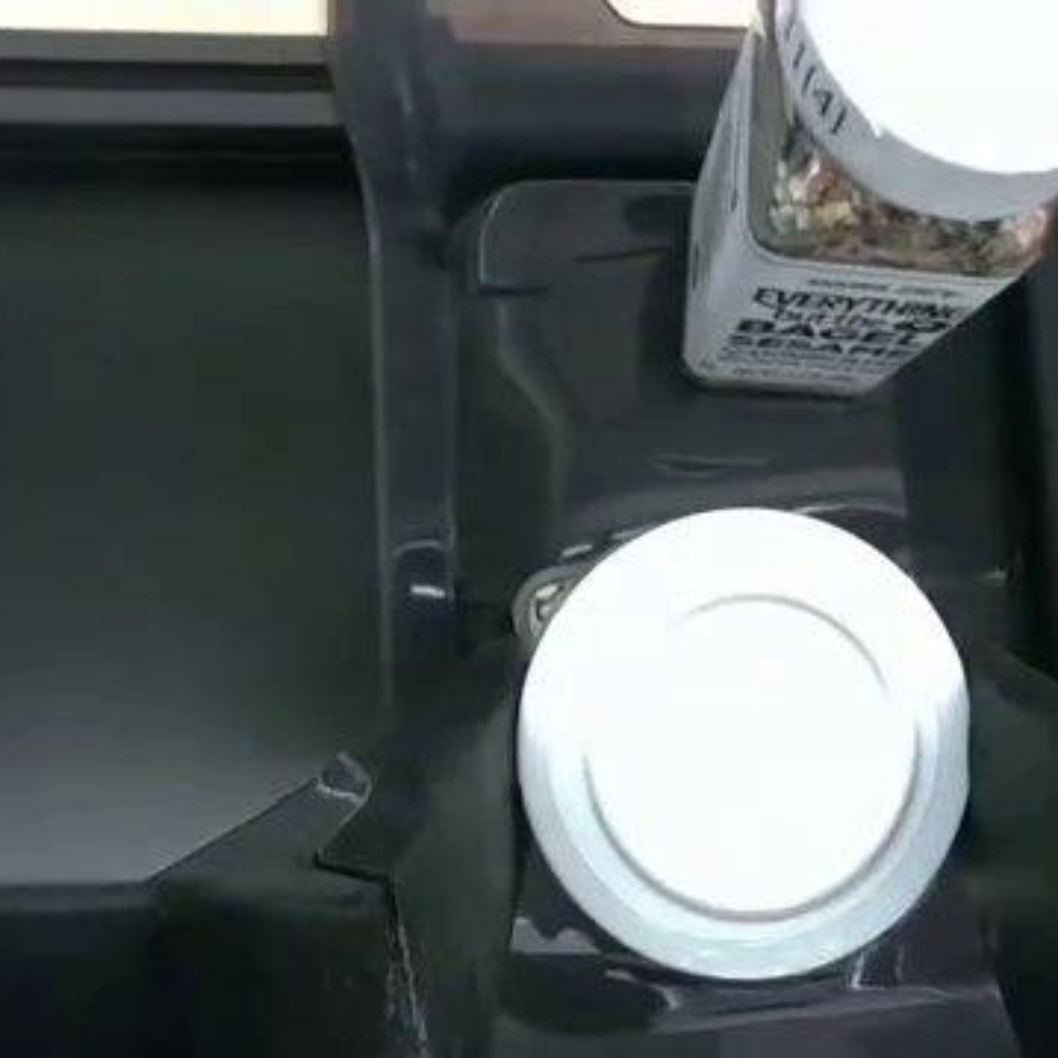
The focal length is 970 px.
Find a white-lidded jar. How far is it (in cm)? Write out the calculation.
Position in the image: (747, 741)
Opposite edges: (742, 511), (742, 979)
Apparent span = 979 - 511 = 468 px
Actual span ~ 4.6 cm
Distance = focal length * actual span / apparent span = 970 * 4.6 / 468 = 9.5 cm
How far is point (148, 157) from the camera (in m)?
0.195
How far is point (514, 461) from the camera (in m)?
0.204
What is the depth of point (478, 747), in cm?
7.8
